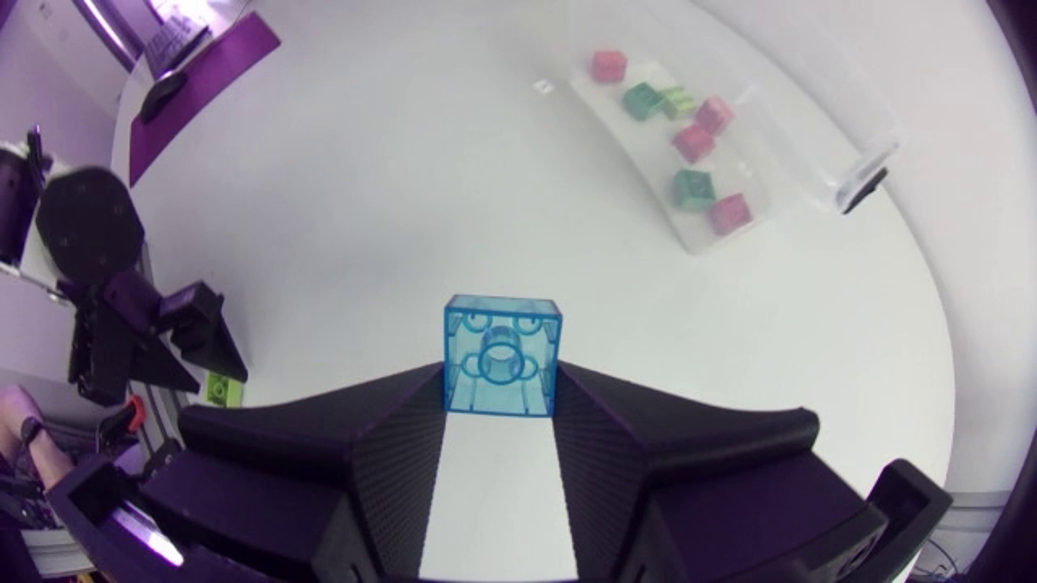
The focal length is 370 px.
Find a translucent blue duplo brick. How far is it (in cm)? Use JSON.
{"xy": [504, 357], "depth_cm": 9.8}
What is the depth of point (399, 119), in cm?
34.3
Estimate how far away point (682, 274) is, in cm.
28.7
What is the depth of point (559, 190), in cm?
31.3
